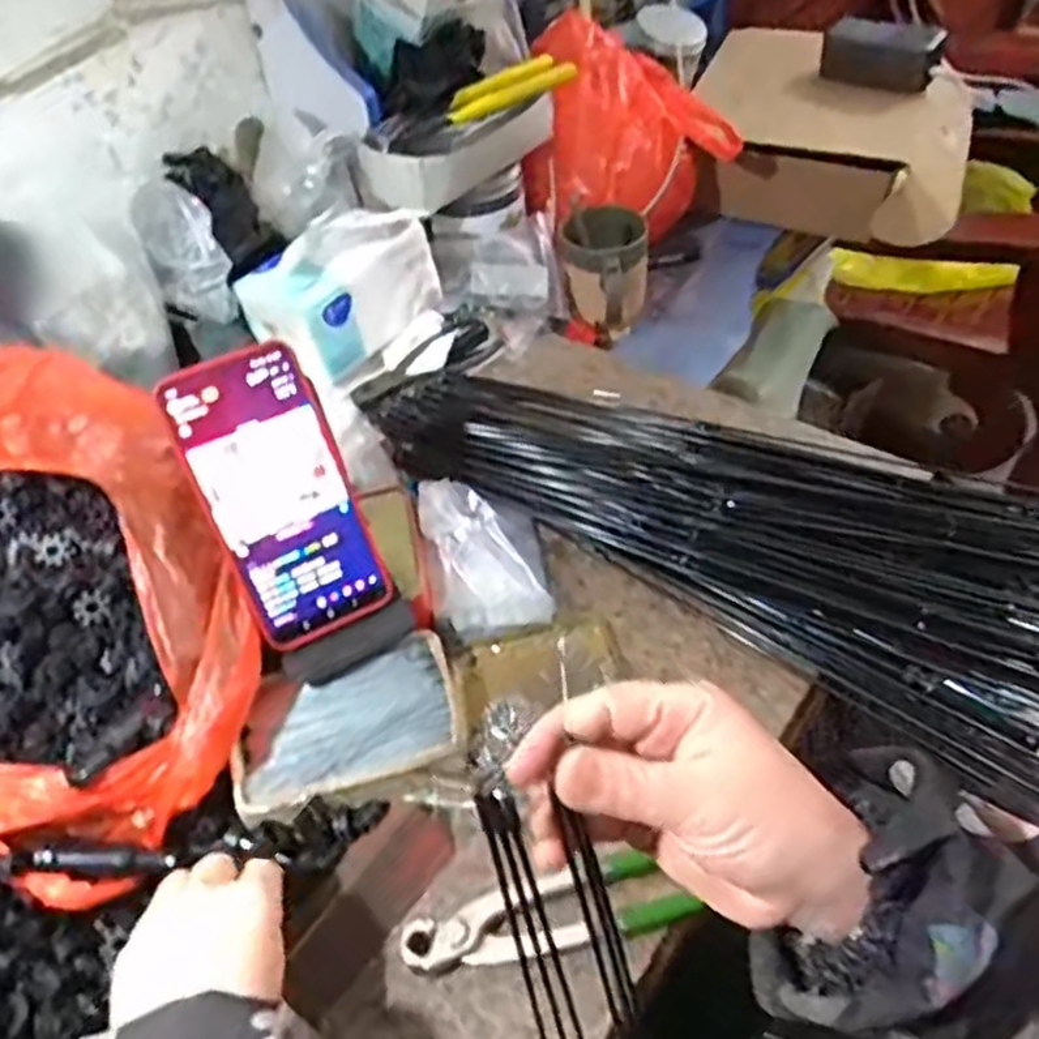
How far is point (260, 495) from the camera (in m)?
0.462
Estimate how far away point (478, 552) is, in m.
0.523
